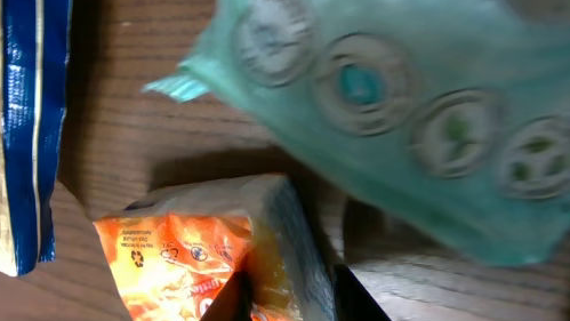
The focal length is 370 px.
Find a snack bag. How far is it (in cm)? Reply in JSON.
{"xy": [205, 230], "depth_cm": 8.6}
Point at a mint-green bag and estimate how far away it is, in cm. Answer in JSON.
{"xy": [452, 93], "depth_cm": 4.9}
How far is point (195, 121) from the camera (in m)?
0.103
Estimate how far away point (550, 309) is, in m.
0.087
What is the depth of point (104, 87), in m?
0.110
